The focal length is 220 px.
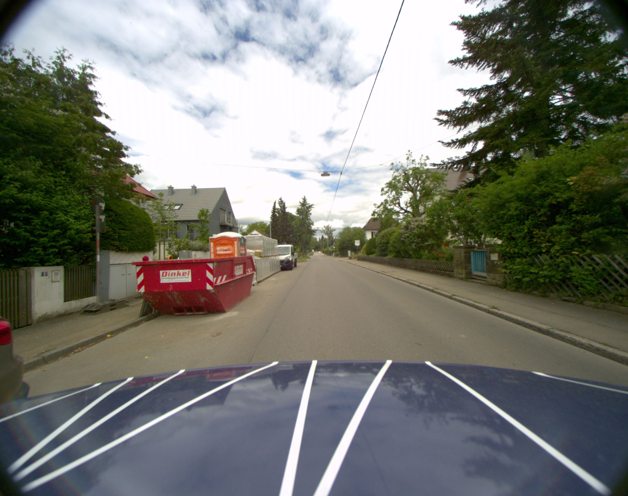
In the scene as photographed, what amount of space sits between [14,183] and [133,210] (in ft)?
10.7

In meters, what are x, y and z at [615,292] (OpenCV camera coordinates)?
(5.97, 0.84, 4.38)

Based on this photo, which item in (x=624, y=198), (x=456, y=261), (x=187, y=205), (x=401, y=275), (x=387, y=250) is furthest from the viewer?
(x=187, y=205)

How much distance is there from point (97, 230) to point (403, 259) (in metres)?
16.9

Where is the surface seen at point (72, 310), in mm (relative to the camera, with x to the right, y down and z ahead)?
(-5821, 1444, 5288)

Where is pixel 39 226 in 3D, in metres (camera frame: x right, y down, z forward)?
(-5.81, -0.51, 4.64)

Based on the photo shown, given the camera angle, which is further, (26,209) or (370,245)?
(370,245)

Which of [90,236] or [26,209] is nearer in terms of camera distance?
[26,209]

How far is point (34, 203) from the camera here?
4.58 meters

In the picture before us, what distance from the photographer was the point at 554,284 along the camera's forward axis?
5.38 m

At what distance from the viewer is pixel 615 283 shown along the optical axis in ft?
14.3

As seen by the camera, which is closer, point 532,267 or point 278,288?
point 532,267

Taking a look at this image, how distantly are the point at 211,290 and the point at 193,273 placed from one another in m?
0.54

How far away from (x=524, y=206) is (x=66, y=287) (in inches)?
465

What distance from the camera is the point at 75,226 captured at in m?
5.31

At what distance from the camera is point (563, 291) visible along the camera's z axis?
5.31 m

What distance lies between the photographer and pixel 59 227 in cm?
487

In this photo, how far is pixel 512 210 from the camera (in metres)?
6.03

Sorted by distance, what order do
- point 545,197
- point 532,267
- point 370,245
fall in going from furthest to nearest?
point 370,245 > point 532,267 > point 545,197

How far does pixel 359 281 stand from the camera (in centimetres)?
1096

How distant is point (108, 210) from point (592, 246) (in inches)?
483

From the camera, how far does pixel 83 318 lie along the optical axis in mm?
5336

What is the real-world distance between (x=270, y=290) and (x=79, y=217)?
614cm
